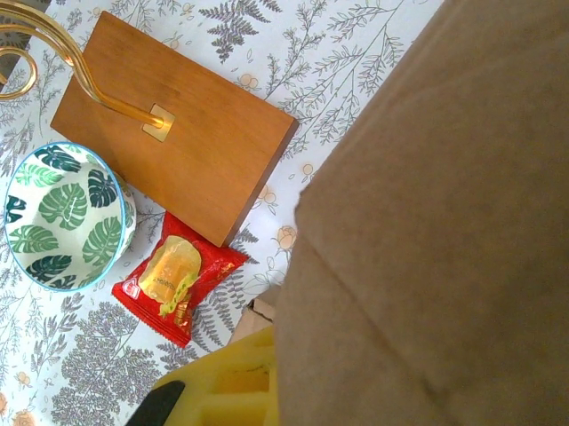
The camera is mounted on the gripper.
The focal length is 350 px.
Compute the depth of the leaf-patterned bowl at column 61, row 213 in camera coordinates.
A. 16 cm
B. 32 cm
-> B.
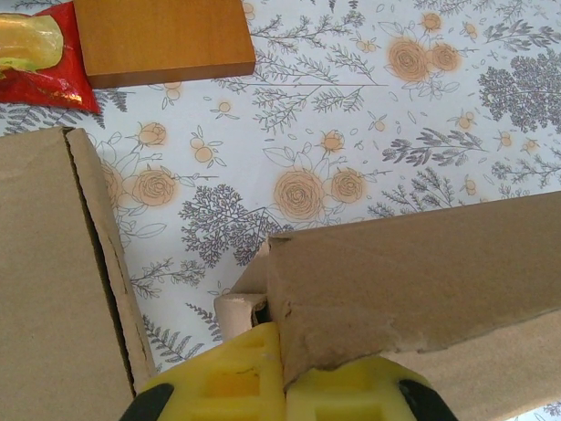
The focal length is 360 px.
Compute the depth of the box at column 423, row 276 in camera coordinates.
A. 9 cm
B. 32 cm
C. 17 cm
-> A.
